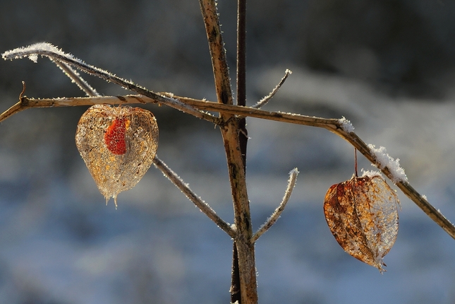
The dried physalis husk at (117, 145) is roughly 3.7 centimetres across.
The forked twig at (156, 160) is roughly 0.4 centimetres across.
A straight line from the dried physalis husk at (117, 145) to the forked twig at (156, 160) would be 3.2 centimetres long.
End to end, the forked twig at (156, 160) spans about 12.5 centimetres.
